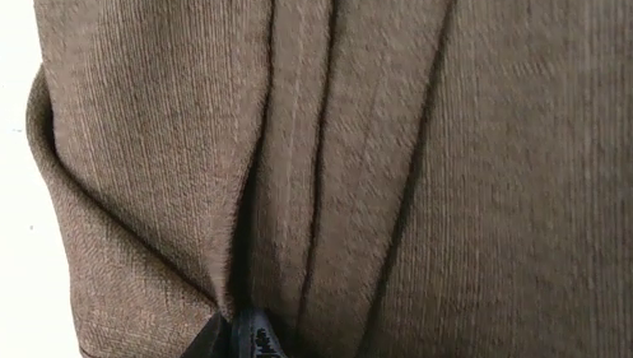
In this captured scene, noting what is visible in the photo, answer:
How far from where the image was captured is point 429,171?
4.60 inches

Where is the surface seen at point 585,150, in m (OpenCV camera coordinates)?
(0.048, -0.005, 0.103)

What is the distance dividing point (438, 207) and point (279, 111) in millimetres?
40

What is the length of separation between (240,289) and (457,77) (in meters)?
0.072

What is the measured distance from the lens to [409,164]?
11.6 centimetres

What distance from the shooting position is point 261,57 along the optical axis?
12.3 centimetres

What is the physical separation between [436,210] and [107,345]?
4.04 inches

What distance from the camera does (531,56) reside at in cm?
10.5

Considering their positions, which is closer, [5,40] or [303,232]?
[303,232]

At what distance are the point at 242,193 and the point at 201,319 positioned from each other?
3.7 cm

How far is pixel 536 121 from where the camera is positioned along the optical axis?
106 mm

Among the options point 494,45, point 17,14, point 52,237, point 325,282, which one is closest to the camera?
point 494,45

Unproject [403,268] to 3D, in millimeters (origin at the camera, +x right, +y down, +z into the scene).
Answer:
(19, 20, 123)

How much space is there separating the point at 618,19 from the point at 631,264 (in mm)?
43

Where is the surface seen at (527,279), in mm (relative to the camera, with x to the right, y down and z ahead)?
(42, 20, 112)

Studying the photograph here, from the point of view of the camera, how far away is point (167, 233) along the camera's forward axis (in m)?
0.141

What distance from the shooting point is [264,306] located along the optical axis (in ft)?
0.447

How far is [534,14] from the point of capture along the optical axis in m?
0.103

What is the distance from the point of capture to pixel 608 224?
104 millimetres

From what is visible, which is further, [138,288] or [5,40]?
[5,40]

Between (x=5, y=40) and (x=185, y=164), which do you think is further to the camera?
(x=5, y=40)

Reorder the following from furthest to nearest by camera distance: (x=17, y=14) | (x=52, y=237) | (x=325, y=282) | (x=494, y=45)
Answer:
(x=52, y=237), (x=17, y=14), (x=325, y=282), (x=494, y=45)

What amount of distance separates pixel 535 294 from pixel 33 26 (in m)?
0.161
